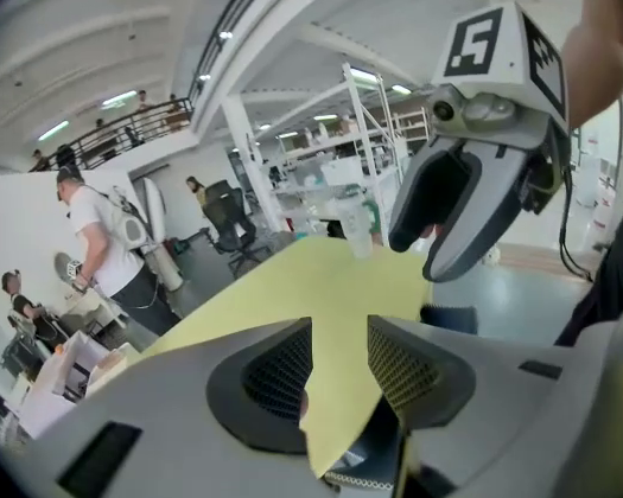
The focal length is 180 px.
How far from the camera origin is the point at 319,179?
2077mm

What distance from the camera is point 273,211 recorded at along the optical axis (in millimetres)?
3011

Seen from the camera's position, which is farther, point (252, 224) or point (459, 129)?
point (252, 224)

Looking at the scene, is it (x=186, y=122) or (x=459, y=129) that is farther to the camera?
(x=186, y=122)

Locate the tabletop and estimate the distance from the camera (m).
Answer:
(336, 283), 0.553 m

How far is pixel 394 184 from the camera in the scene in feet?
6.117

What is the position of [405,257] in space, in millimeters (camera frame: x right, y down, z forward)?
(301, 34, 532)

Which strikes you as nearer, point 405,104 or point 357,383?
point 357,383

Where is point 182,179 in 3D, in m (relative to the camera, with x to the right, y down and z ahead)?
(-3.859, -1.915, 4.552)

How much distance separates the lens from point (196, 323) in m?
0.605

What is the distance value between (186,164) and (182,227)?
1856mm

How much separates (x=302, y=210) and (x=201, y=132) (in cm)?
321.5

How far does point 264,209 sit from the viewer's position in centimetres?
304.9

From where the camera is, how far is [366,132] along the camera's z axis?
1194mm

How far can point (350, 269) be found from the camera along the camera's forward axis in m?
0.584

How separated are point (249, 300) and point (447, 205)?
0.643 metres

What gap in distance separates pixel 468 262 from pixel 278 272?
68.4 cm

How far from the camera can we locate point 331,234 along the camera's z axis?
2.502 metres
